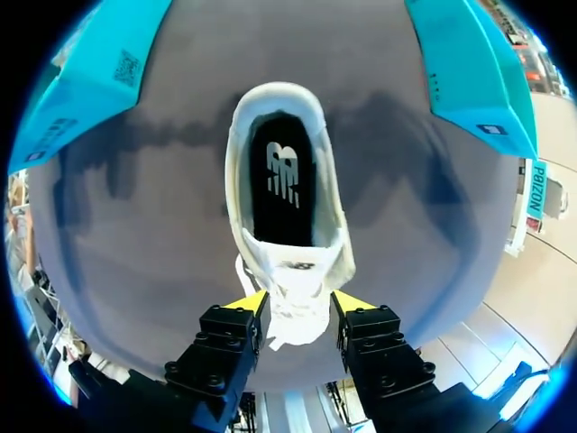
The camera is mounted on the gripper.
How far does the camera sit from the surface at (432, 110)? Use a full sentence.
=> The camera is separated from the surface at (432, 110) by 8.0 inches.
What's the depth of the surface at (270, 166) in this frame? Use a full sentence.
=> Relative to the camera, the surface at (270, 166) sits at a depth of 6.3 inches.
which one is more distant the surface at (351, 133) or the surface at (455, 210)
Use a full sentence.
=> Between the surface at (351, 133) and the surface at (455, 210), the one lying at greater depth is the surface at (455, 210).
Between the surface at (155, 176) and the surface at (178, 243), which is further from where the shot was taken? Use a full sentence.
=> Between the surface at (178, 243) and the surface at (155, 176), the one lying at greater depth is the surface at (178, 243).
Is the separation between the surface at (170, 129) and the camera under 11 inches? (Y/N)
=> Y.
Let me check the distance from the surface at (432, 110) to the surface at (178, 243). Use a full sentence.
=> Measured in 3D, the distance from the surface at (432, 110) to the surface at (178, 243) is 16.0 inches.
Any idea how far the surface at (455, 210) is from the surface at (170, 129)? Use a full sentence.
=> The surface at (170, 129) lies at a distance from the surface at (455, 210) of about 18.4 inches.
